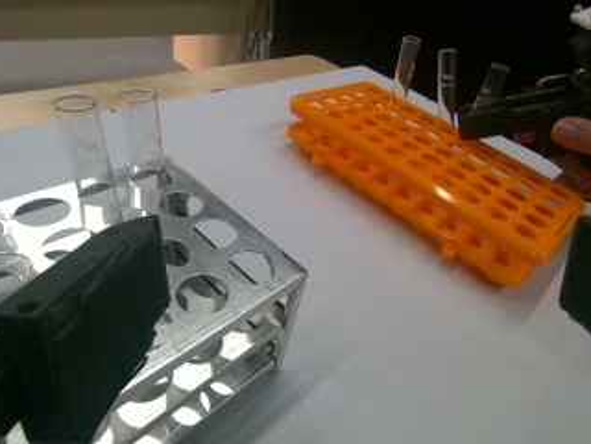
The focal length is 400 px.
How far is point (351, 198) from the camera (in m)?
0.344
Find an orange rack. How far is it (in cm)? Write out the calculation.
Location: (499, 215)
Edges: (291, 105), (555, 249)
Apparent size = √((555 - 291)² + (249 - 105)²) = 301 px
Actual size ≈ 23.7 cm
Distance from the camera = focal length × actual size / apparent size = 400 × 23.7 / 301 = 31.5 cm
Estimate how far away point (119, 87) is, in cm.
44.9
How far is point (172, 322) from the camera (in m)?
0.134
